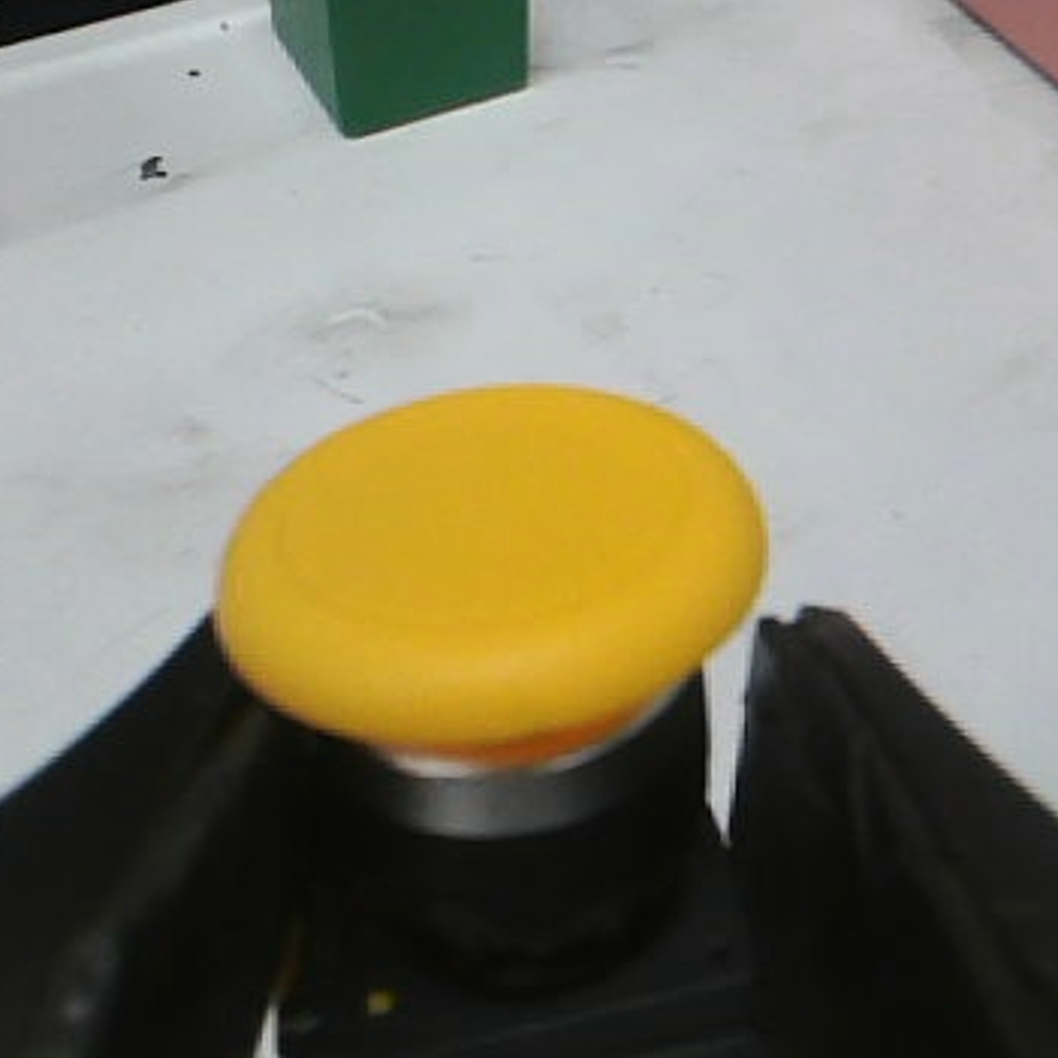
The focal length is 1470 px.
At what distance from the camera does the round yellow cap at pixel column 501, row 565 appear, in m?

0.098 metres

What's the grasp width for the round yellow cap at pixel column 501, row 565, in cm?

3.6 centimetres

